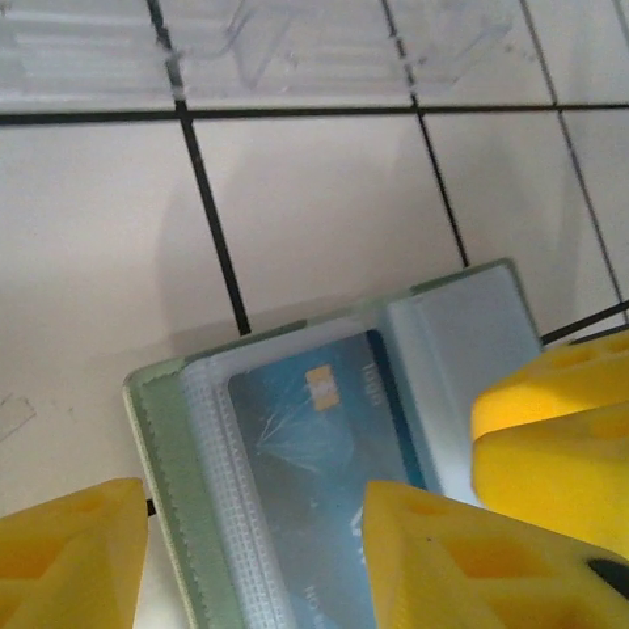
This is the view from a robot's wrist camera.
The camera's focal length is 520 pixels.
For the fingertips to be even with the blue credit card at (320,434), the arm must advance 4 cm.
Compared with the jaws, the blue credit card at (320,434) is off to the right.
